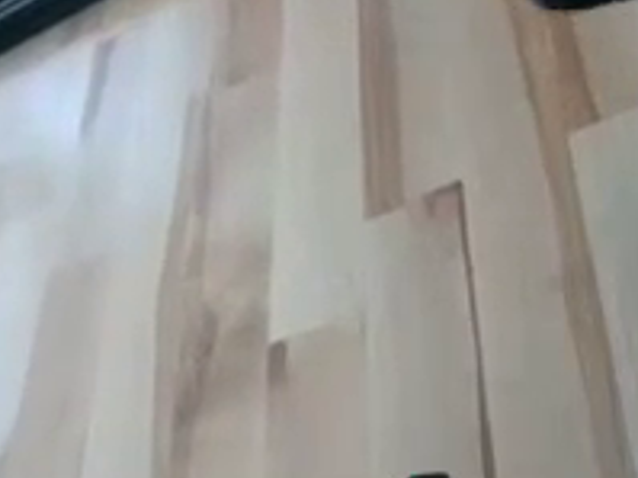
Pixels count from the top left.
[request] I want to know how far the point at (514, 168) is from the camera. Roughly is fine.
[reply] About 0.39 meters from the camera.
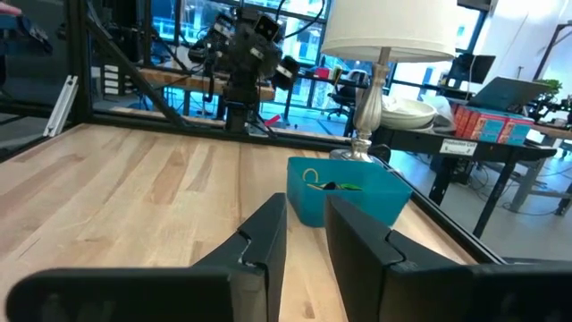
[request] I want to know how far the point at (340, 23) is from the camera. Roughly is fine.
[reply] About 0.53 meters from the camera.
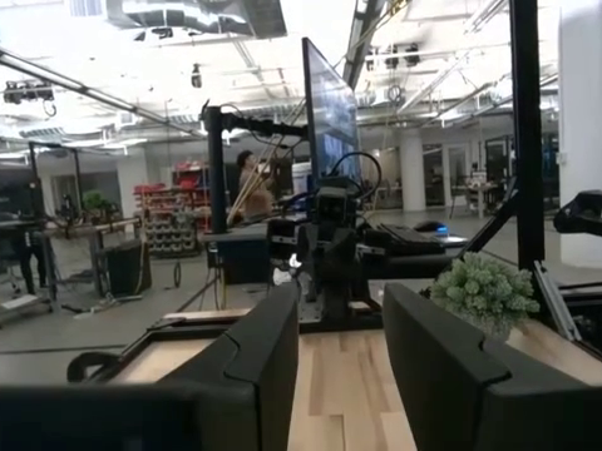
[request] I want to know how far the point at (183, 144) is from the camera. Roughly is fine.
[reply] About 5.11 meters from the camera.
